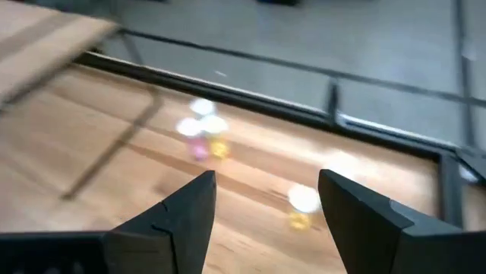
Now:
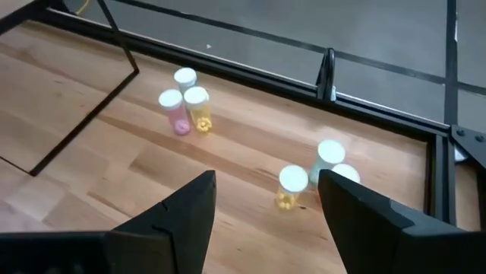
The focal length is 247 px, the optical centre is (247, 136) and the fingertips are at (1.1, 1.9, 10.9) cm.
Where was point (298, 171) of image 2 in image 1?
[310, 192]
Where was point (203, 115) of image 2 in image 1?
[219, 141]
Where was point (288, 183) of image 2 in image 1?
[298, 202]
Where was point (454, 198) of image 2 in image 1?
[466, 216]
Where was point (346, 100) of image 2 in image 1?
[354, 123]
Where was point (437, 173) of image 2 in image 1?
[447, 192]
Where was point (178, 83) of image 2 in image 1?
[197, 113]
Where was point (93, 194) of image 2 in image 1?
[121, 217]
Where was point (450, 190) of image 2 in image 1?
[462, 209]
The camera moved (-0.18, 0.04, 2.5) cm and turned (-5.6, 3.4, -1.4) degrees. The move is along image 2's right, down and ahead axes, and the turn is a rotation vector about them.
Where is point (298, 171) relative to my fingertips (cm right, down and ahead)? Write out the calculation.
Same point in image 1: (310, 192)
Lens distortion: small
With the camera's turn undone = (310, 192) rotated by (5.6, -3.4, 1.4) degrees = (293, 168)
Parallax in x = 293 − 298 = -5 px, too small to triangulate
Depth ≈ 22.3 cm
Right of the camera = (x − centre x) × depth ÷ focal length = (298 − 247) × 22.3 ÷ 247 = 4.6 cm
Down from the camera = (y − centre y) × depth ÷ focal length = (171 − 136) × 22.3 ÷ 247 = 3.2 cm
From the fingertips = (right, down, depth) − fingertips = (4.6, 3.2, 22.3) − (1.1, 1.9, 10.9) = (3.5, 1.3, 11.4) cm
Between the fingers? no
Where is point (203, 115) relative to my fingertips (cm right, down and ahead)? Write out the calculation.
Same point in image 1: (219, 141)
Lens distortion: small
With the camera's turn undone = (219, 141) rotated by (5.6, -3.4, 1.4) degrees = (204, 116)
Parallax in x = 204 − 203 = 1 px, too small to triangulate
Depth ≈ 30.1 cm
Right of the camera = (x − centre x) × depth ÷ focal length = (203 − 247) × 30.1 ÷ 247 = -5.4 cm
Down from the camera = (y − centre y) × depth ÷ focal length = (115 − 136) × 30.1 ÷ 247 = -2.6 cm
From the fingertips = (right, down, depth) − fingertips = (-5.4, -2.6, 30.1) − (1.1, 1.9, 10.9) = (-6.5, -4.5, 19.2) cm
Between the fingers? no
